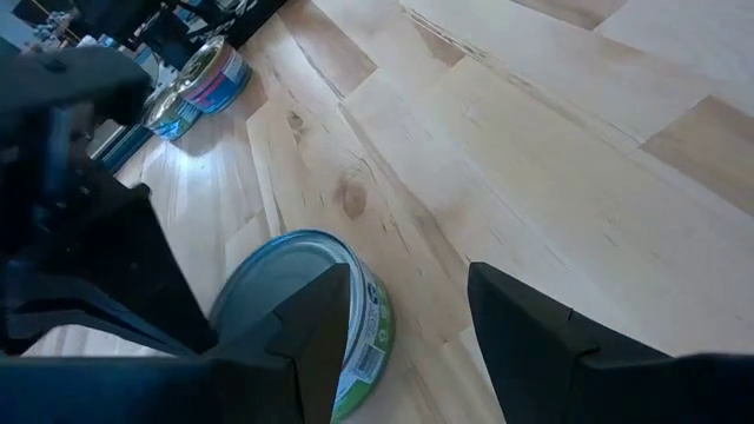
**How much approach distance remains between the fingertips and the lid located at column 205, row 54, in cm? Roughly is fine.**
39 centimetres

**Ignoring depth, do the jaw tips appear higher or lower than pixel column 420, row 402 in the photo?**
higher

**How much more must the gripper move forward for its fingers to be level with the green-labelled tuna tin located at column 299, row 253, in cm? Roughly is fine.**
7 centimetres

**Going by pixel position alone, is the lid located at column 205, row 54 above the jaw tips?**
yes

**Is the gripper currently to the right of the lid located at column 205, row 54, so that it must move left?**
yes

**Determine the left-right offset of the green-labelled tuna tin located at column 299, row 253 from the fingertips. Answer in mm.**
left: 48 millimetres

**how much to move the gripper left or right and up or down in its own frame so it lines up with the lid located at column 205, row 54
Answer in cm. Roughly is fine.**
left: 22 centimetres / up: 8 centimetres

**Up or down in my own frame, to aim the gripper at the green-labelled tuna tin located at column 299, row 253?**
down

